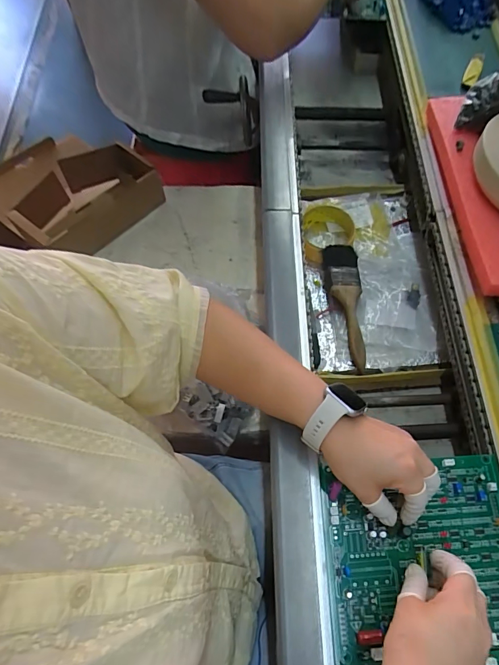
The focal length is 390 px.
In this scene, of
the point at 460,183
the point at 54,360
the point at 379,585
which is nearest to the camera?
the point at 54,360

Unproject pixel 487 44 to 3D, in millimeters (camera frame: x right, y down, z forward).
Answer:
(445, -508, 777)

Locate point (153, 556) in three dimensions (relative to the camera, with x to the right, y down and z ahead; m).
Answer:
(-0.065, 0.156, 0.256)

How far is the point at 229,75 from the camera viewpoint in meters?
0.926

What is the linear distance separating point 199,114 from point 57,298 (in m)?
0.764

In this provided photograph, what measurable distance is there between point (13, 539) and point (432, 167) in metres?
0.643

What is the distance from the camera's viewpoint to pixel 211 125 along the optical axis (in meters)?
0.955

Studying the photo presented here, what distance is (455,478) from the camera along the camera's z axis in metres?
0.353

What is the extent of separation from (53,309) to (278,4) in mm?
617

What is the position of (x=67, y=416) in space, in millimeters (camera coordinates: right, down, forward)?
(-109, 57, 259)

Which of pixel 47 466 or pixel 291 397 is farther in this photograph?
pixel 291 397

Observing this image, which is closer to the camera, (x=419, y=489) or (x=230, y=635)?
(x=419, y=489)

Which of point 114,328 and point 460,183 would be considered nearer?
point 114,328

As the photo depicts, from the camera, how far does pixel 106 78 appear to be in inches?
34.50

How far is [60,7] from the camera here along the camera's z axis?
223.7cm

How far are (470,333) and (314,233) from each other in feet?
1.059

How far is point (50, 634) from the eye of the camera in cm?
19.3

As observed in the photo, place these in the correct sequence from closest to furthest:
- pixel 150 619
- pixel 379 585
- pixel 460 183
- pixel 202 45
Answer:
1. pixel 150 619
2. pixel 379 585
3. pixel 460 183
4. pixel 202 45

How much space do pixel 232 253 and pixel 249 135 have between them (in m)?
0.209

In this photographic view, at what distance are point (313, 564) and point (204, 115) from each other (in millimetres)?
899

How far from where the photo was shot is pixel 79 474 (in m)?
0.249

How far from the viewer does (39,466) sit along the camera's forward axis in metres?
0.235

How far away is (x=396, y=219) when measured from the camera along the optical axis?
67.5 cm
